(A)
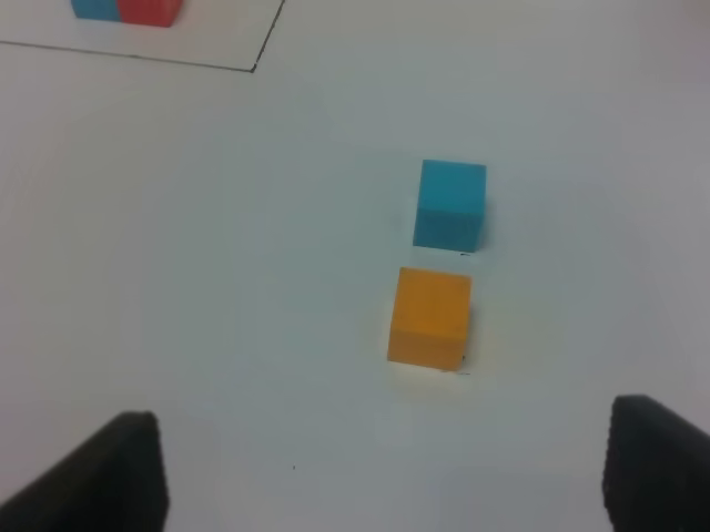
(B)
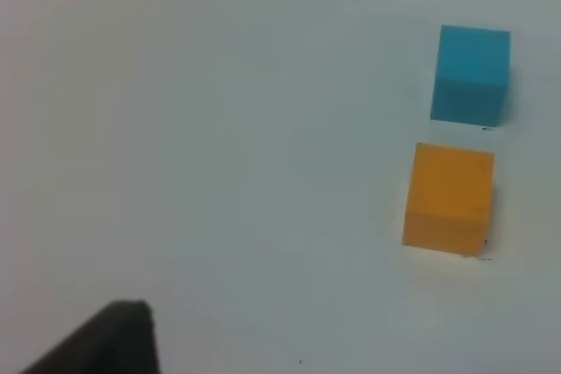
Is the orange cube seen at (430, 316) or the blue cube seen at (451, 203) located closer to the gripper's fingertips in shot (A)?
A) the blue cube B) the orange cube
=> B
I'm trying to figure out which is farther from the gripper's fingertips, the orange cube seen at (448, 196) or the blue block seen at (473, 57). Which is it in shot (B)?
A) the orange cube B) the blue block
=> B
